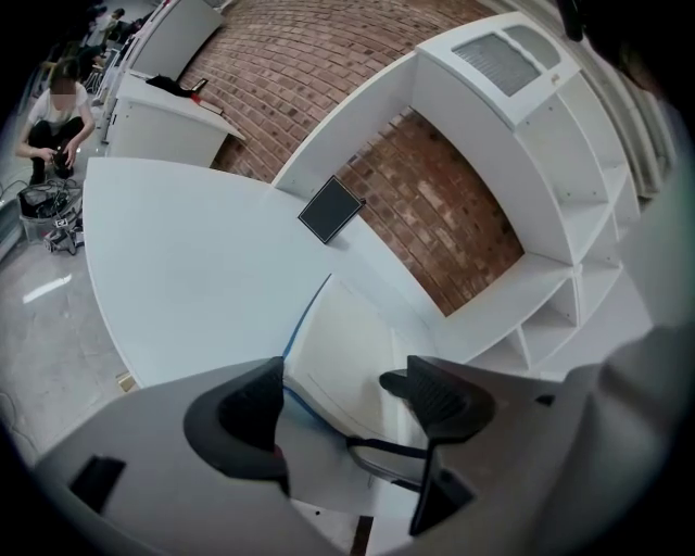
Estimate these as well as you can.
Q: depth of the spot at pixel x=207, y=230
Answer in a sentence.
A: The range from the camera to the spot at pixel x=207, y=230 is 13.9 cm.
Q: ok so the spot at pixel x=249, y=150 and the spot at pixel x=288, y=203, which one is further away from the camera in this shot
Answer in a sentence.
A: Ranking the spot at pixel x=249, y=150 and the spot at pixel x=288, y=203 by depth, the farther comes out as the spot at pixel x=249, y=150.
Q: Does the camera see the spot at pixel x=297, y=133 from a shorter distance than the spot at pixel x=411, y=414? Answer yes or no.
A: No.
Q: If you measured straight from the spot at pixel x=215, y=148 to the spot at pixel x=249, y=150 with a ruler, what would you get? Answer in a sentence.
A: The actual distance between the spot at pixel x=215, y=148 and the spot at pixel x=249, y=150 is close to 16.9 cm.
